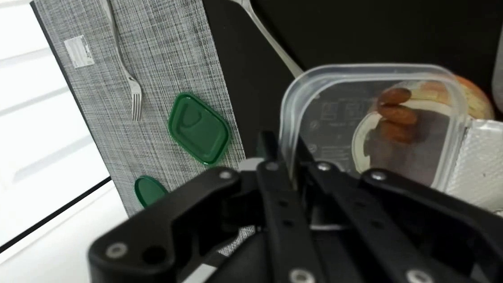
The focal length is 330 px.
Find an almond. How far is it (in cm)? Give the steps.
Pixel: (398, 114)
Endpoints: (377, 108), (417, 118)
Size in the image = √((417 - 377)² + (118 - 108)²) = 41 px
Actual size ≈ 2.3 cm
Distance from the camera = focal length · actual size / size in the image = 330 · 2.3 / 41 = 18.5 cm
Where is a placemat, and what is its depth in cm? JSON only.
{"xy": [167, 45], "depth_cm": 40.2}
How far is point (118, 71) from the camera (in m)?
0.480
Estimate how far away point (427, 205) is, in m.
0.105
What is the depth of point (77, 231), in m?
0.923
